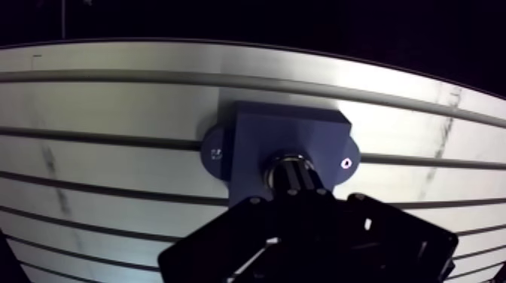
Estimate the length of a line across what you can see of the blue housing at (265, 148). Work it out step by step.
True span ~ 10.3 cm
Edge pixels: (201, 159), (349, 134)
Apparent span = sqrt((349 - 201)**2 + (159 - 134)**2) = 150 px
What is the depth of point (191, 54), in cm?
17.9
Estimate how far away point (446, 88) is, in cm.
19.0
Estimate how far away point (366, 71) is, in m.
0.186
